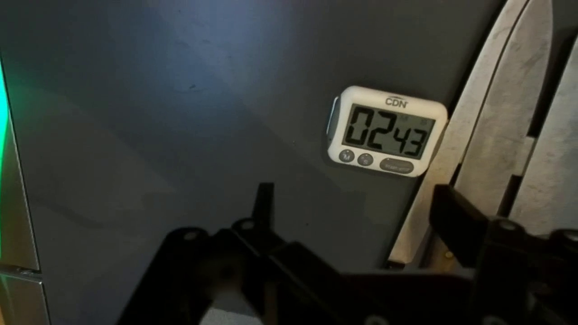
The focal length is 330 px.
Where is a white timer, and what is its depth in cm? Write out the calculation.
Location: (386, 125)
Endpoints: (329, 120), (437, 142)
Size in the image = sqrt((437 - 329)**2 + (142 - 120)**2) = 110 px
Actual size ~ 8.3 cm
Distance = focal length * actual size / size in the image = 330 * 8.3 / 110 = 24.9 cm
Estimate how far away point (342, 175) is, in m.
0.296
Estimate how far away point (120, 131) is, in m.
0.300
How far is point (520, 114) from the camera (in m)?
0.251
